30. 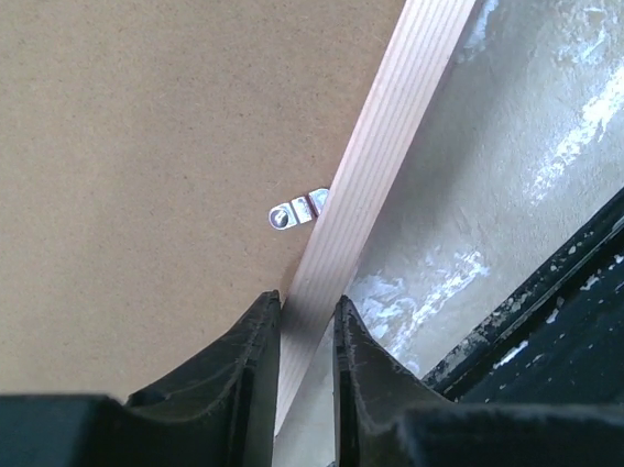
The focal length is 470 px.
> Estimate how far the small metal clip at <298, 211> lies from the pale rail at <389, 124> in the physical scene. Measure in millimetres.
56
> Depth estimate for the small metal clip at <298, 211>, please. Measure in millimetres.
182
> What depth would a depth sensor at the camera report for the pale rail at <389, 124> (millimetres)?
140
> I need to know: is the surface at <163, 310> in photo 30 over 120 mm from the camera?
Yep
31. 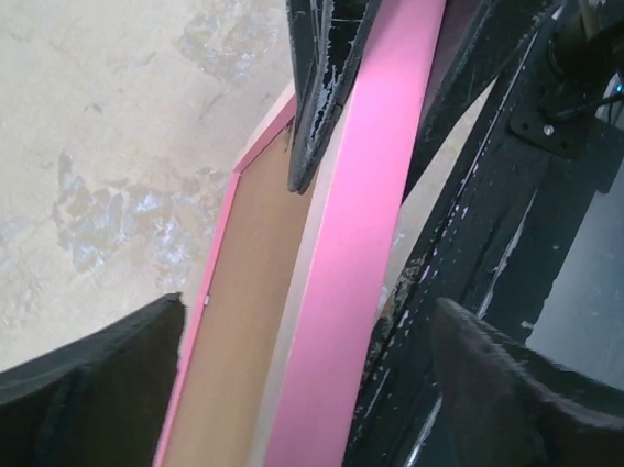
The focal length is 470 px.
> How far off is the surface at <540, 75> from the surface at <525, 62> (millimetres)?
19
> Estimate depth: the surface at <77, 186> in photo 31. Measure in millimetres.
454
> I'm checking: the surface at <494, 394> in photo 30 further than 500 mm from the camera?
Nope
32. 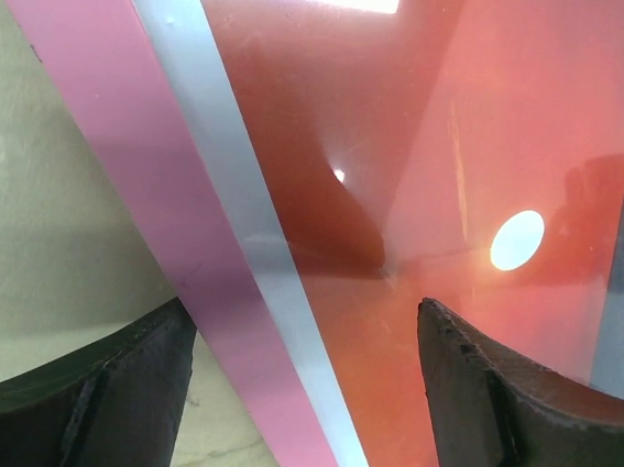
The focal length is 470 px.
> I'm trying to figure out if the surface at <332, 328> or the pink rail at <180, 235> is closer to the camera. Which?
pink rail at <180, 235>
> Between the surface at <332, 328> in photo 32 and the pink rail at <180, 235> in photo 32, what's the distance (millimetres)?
66
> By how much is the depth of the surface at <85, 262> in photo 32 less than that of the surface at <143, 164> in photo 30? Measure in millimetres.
60
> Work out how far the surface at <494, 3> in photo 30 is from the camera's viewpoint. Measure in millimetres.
151
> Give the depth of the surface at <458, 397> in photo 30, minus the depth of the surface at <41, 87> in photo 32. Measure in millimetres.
101
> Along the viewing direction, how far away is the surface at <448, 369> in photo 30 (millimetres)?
203
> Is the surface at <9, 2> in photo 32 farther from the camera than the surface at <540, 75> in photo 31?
Nope
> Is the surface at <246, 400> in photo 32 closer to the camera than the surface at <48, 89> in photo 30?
Yep
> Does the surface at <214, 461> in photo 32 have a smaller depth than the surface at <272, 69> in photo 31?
Yep
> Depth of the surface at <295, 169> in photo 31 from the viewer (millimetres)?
140
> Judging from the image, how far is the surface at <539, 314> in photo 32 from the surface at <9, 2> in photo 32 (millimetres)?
210
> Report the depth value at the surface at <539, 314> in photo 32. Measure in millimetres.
204
